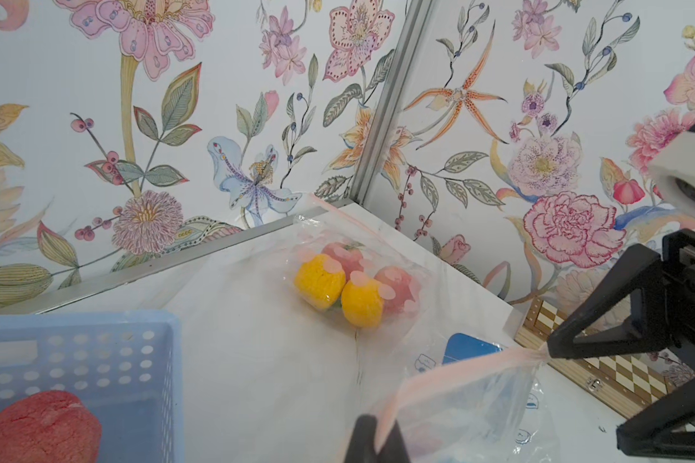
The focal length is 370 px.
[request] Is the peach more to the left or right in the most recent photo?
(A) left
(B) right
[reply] A
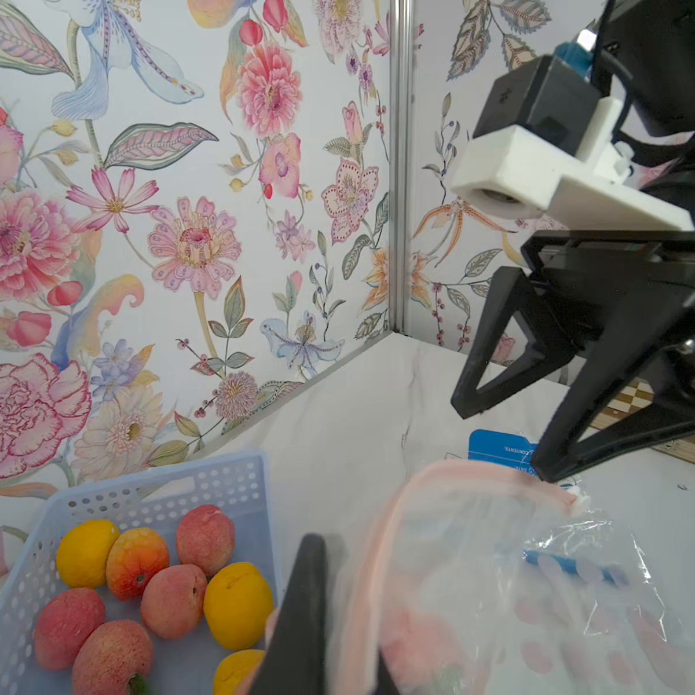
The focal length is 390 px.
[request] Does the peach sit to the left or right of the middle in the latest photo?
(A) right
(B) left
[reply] B
